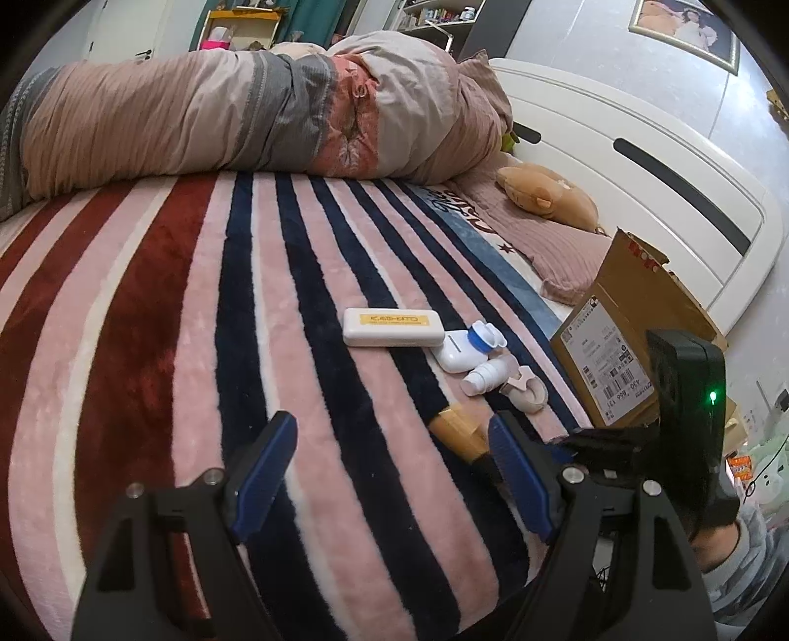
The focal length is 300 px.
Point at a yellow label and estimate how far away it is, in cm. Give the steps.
Pixel: (394, 319)
Endpoints: (360, 319), (428, 320)
Span in the image = √((428 − 360)² + (320 − 319)²) = 68 px
Actual span ≈ 5.8 cm
Distance from the camera = focal length × actual span ÷ span in the image = 300 × 5.8 ÷ 68 = 25.6 cm
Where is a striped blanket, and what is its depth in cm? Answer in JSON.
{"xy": [197, 321], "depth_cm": 20.3}
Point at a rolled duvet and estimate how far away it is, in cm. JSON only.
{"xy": [247, 109], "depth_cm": 33.2}
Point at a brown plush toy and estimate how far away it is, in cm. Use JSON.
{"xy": [548, 197], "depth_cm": 51.1}
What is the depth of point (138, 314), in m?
0.18
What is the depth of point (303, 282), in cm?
27.9
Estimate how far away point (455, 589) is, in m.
0.13
